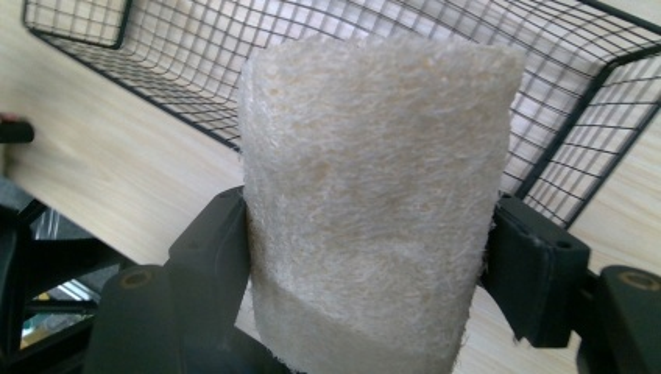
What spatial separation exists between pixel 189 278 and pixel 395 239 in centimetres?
4.1

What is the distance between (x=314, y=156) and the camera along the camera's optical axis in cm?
6.4

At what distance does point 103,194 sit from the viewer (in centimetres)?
35.3

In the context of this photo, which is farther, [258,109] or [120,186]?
[120,186]

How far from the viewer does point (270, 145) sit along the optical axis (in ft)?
0.22

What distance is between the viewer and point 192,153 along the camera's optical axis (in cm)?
31.3

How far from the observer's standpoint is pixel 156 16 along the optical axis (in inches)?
11.73

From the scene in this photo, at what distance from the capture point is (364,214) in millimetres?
67

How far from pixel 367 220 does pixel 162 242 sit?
0.33 metres

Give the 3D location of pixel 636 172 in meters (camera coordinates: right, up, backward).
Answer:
(0.198, 0.009, -0.217)

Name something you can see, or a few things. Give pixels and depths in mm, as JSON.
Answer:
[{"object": "basket", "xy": [562, 117], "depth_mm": 224}, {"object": "sponge", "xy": [374, 194], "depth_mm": 66}]

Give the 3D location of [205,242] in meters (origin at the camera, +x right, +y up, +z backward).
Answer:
(-0.025, -0.011, -0.068)

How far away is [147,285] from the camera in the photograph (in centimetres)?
6.2

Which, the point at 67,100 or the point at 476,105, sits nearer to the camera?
the point at 476,105

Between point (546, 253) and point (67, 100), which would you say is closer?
point (546, 253)

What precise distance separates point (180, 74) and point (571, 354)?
389 millimetres

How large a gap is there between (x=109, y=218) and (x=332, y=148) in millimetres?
377

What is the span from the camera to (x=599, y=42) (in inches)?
8.27
